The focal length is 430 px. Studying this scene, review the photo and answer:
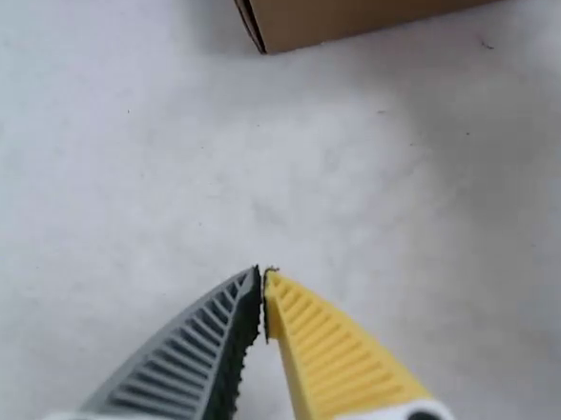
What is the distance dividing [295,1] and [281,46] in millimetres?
26

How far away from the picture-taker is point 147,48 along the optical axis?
230 mm

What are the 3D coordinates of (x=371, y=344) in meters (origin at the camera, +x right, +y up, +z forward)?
(0.021, -0.031, 0.099)

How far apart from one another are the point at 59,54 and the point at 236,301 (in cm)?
20.1

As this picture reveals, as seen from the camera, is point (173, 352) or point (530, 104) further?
point (530, 104)

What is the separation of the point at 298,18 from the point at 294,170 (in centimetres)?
6.9

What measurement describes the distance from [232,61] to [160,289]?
116 millimetres

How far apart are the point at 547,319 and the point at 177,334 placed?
12.1 centimetres

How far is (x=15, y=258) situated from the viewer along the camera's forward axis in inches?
7.66

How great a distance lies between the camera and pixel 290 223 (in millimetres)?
175

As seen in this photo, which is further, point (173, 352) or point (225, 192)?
point (225, 192)

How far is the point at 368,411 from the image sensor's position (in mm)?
81

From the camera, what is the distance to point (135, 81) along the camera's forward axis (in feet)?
0.730

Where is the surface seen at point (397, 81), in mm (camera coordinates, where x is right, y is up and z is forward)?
(52, 57, 191)

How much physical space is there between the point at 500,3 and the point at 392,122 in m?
0.079

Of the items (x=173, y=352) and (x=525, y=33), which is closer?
(x=173, y=352)

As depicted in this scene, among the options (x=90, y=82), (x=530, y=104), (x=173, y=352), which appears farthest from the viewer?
(x=90, y=82)

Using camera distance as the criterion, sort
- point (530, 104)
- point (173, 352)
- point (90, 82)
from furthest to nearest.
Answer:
1. point (90, 82)
2. point (530, 104)
3. point (173, 352)

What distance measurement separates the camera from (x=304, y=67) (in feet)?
0.670

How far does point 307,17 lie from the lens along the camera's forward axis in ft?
0.630

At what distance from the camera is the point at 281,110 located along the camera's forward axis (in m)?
0.197

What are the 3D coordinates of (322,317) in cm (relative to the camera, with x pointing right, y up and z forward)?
(1.1, -2.8, 11.1)

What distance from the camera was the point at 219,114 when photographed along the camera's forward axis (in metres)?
0.203
